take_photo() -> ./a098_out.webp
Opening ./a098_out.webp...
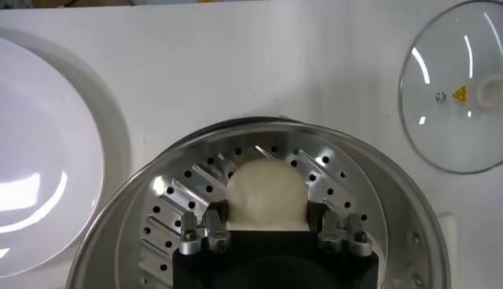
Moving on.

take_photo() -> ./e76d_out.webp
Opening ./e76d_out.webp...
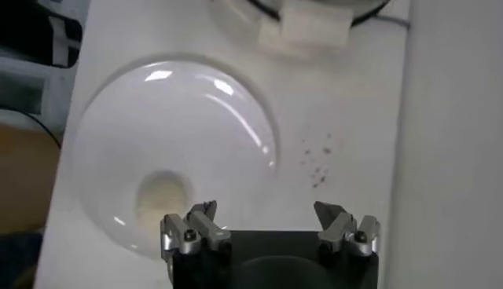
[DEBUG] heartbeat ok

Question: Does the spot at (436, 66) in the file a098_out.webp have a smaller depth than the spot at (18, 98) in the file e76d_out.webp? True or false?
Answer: true

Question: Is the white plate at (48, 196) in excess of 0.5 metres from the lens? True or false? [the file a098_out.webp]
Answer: false

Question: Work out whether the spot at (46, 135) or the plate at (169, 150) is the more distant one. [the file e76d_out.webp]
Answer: spot at (46, 135)

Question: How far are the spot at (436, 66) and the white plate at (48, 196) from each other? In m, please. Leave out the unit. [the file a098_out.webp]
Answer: 0.634

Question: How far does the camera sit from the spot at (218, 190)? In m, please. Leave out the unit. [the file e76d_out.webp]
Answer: 0.446

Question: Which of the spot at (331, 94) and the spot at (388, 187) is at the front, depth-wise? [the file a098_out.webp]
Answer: spot at (388, 187)

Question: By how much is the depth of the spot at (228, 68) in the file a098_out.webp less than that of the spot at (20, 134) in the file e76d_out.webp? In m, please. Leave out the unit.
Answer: 0.658

